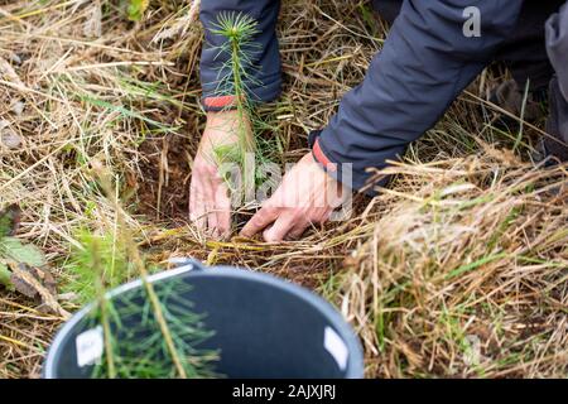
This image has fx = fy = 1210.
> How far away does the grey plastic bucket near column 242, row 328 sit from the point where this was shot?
approximately 116.3cm
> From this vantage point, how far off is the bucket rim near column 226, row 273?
approximately 113.1cm
